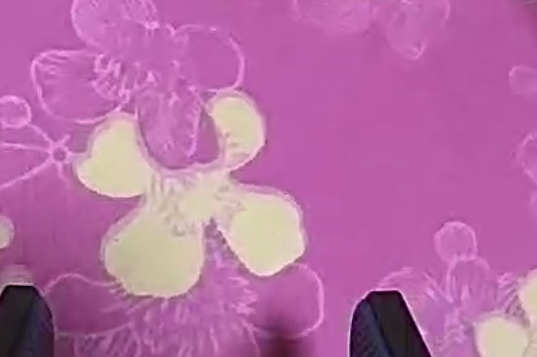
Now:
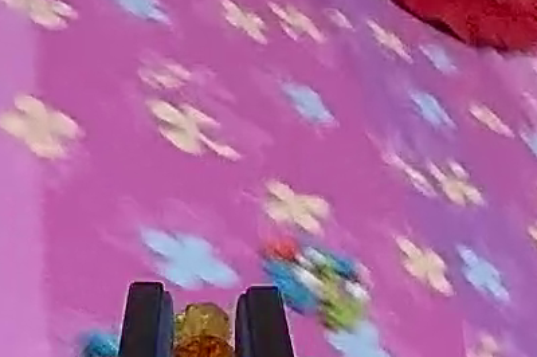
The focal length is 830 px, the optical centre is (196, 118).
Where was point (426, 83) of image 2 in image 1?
out of view
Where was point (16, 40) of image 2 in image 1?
out of view
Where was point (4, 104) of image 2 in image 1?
out of view
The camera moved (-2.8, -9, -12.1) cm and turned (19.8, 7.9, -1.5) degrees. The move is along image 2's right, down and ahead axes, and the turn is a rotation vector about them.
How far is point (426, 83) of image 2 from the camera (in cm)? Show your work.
Same point in image 1: out of view, so can't triangulate
Depth ≈ 66.9 cm
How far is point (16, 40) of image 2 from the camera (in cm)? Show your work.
Same point in image 1: out of view, so can't triangulate
Depth ≈ 44.1 cm
